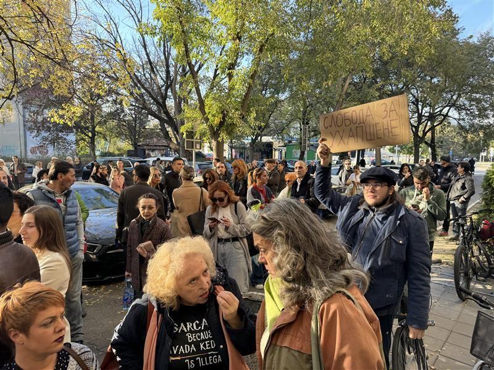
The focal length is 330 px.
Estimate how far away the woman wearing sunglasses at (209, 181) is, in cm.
562.9
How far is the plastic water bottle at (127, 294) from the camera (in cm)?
390.0
